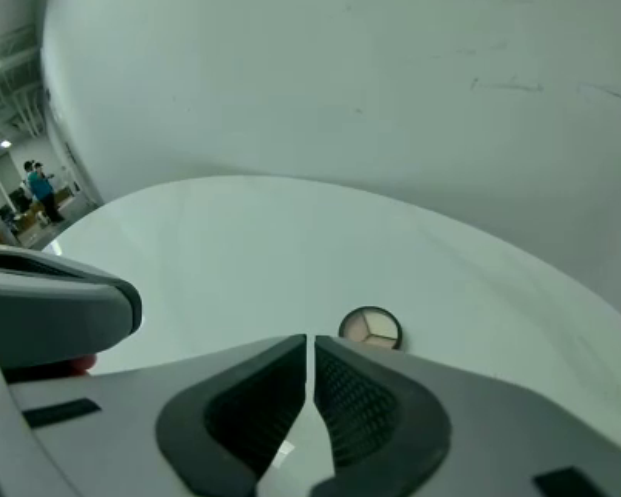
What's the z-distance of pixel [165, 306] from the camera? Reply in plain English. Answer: The distance between the lens and pixel [165, 306] is 25.6cm.
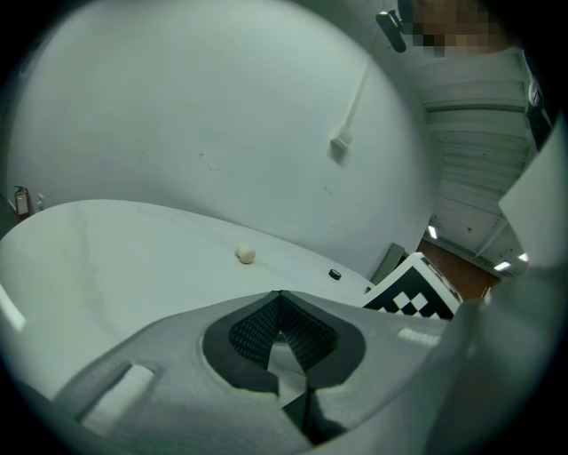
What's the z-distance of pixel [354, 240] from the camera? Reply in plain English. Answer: The distance between the lens and pixel [354, 240] is 86.0cm.
